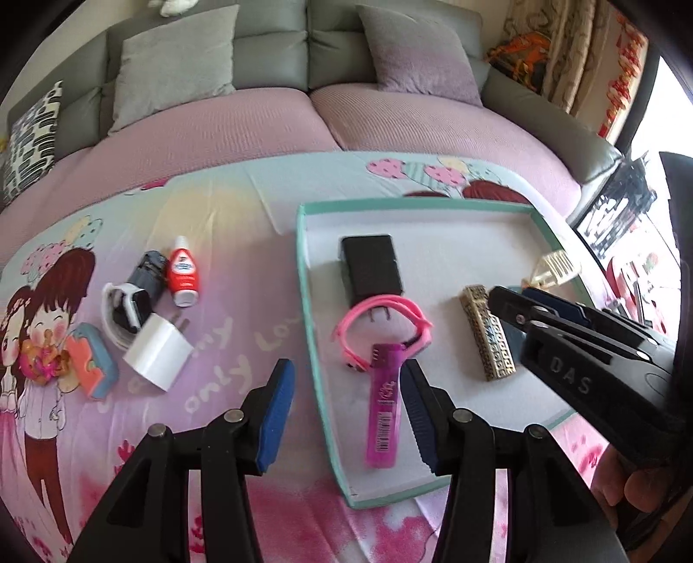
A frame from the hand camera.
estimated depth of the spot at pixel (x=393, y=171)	31.8 cm.
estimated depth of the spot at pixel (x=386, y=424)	14.5 cm.
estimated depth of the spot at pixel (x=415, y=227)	25.5 cm.
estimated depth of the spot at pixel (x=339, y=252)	23.1 cm.
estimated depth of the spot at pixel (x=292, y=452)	14.9 cm.
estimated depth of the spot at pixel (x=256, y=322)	19.5 cm.
